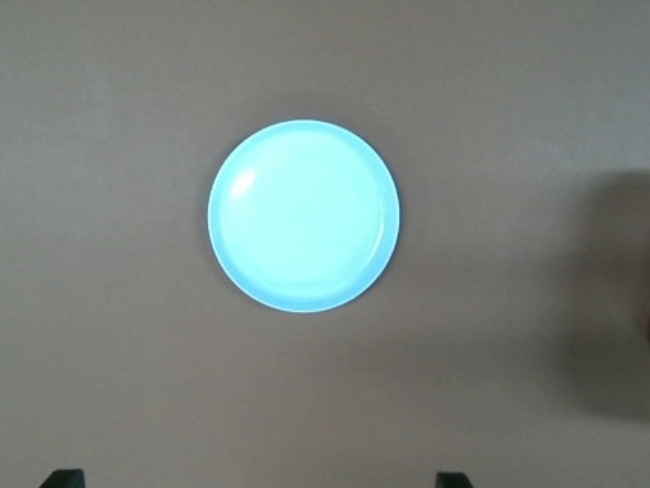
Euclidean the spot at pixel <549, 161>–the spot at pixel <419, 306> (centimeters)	19.3
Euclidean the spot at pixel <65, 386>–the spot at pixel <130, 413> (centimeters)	7.3
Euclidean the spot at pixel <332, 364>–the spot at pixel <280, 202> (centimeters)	17.3
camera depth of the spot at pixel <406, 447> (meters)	0.613
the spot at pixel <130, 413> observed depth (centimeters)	59.6
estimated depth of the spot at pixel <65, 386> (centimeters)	59.1
